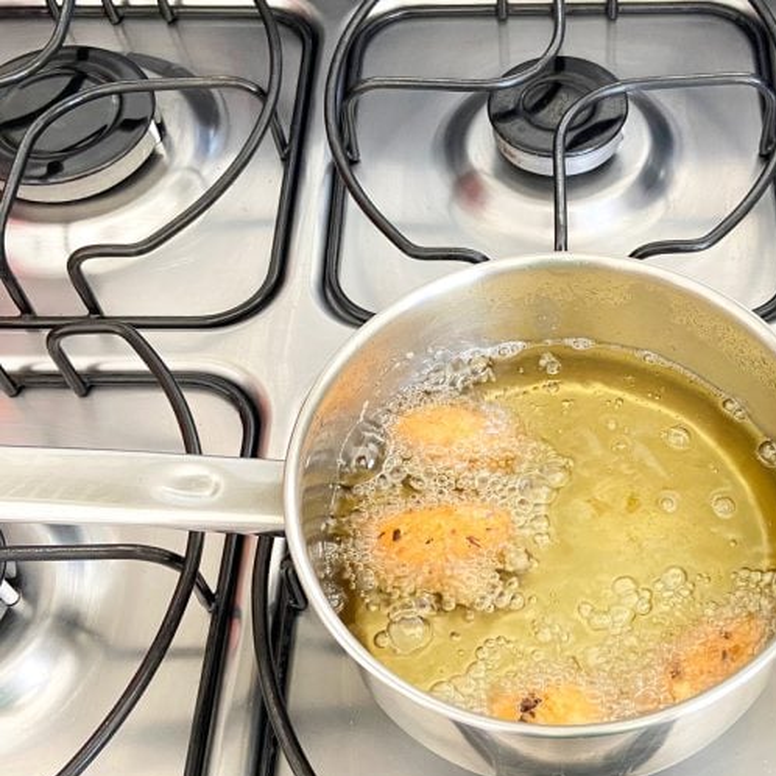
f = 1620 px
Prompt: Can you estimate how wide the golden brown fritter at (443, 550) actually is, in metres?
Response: 0.030

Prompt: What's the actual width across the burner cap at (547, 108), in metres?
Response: 0.053

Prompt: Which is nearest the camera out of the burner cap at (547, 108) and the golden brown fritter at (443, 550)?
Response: golden brown fritter

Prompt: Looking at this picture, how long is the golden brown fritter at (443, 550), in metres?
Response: 0.046

